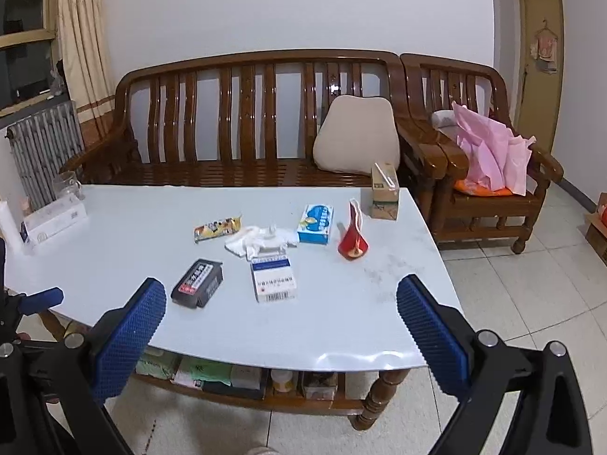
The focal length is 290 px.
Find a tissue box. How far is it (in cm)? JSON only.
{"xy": [316, 221], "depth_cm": 55.7}
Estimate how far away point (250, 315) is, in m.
0.39
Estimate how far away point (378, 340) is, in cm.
33.7
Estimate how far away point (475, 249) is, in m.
1.22
